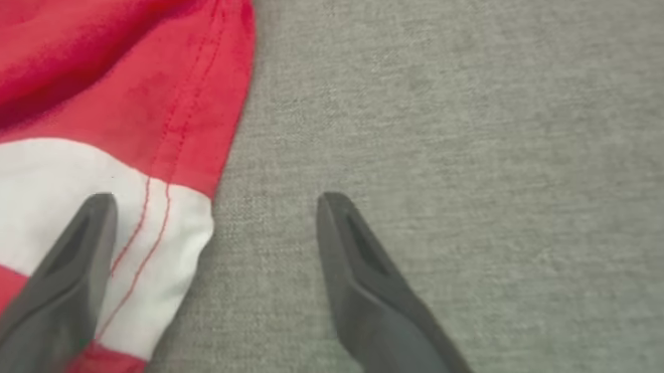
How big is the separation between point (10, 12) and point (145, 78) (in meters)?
0.05

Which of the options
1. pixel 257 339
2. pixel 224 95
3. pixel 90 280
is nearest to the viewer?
pixel 90 280

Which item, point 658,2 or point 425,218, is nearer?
point 425,218

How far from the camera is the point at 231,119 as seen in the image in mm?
132

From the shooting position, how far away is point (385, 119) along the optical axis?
133mm

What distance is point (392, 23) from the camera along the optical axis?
0.497ft

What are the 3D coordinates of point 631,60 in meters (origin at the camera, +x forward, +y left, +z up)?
(0.140, -0.072, 0.031)

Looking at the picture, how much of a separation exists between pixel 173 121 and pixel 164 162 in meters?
0.01

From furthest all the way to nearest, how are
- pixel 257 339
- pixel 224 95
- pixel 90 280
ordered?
pixel 224 95
pixel 257 339
pixel 90 280

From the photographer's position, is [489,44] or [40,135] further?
[489,44]

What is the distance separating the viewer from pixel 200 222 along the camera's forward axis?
111mm

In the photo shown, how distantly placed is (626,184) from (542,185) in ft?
0.05

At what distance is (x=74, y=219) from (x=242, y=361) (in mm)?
46

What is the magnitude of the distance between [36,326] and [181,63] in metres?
0.09

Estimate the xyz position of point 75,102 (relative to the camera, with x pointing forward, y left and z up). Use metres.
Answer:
(0.122, 0.069, 0.023)

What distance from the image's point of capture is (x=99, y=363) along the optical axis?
0.287 ft

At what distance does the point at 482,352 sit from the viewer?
4.14 inches

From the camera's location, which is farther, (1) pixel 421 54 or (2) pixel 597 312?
(1) pixel 421 54

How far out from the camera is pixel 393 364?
2.96 inches

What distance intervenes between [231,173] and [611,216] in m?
0.08

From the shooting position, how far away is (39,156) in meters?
0.10

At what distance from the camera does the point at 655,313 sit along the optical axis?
0.11 m

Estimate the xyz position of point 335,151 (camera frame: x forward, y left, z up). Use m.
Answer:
(0.128, 0.000, 0.009)
